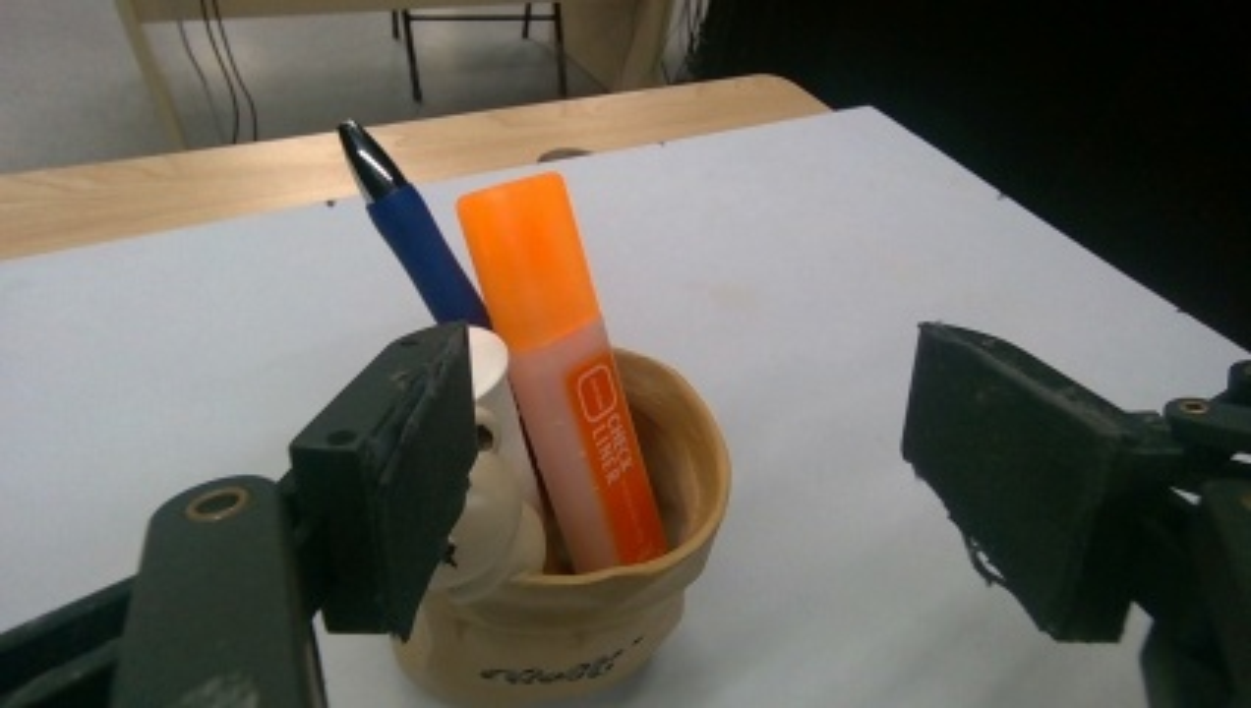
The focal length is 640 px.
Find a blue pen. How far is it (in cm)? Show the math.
Pixel: (420, 252)
Opposite edges: (344, 121), (463, 319)
Apparent span = sqrt((463 - 344)**2 + (319 - 121)**2) = 231 px
True span ~ 4.7 cm
Distance = focal length * true span / apparent span = 640 * 4.7 / 231 = 13.0 cm
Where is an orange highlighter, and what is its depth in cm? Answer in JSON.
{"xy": [553, 340], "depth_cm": 14.3}
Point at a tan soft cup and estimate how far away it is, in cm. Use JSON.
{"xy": [591, 620], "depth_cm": 13.6}
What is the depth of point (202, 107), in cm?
154.1
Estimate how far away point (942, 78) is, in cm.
99.0
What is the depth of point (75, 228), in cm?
30.6
